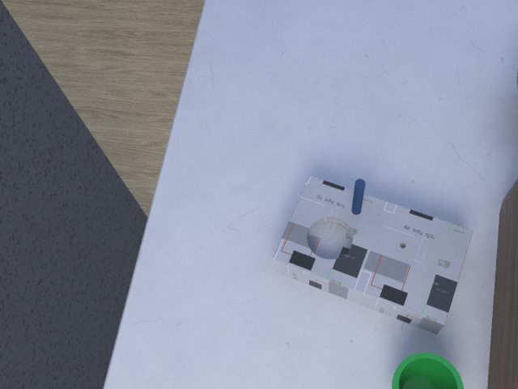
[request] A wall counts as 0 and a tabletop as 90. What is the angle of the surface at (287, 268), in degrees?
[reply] 1
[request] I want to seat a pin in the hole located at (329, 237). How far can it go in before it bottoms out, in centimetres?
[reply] 1.3
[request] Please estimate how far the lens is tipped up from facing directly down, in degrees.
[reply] 26
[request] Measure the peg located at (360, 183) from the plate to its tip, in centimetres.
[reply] 4.7
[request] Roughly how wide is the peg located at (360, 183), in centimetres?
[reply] 0.7
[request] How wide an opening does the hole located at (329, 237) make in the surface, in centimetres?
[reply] 3.5
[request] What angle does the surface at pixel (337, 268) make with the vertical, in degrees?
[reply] 90
